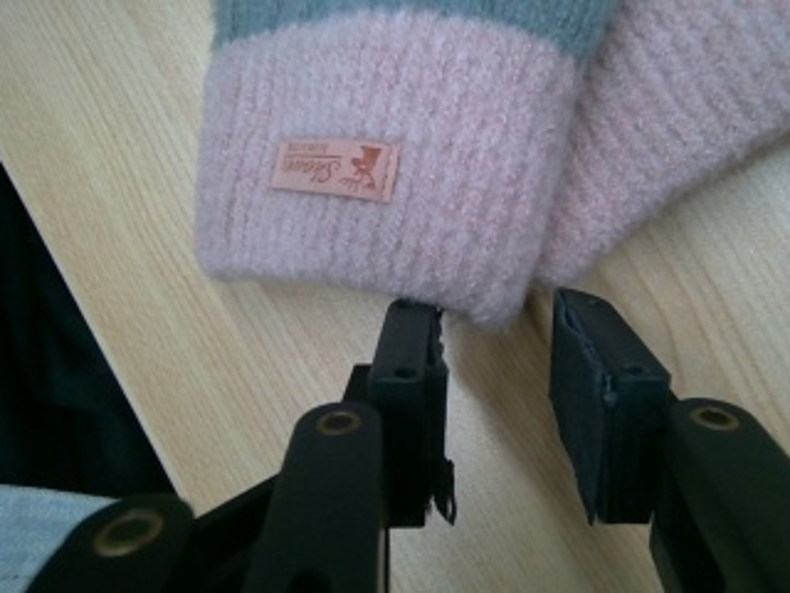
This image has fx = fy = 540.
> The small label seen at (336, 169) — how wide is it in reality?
1.1 cm
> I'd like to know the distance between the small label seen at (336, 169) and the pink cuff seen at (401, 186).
1.4 cm
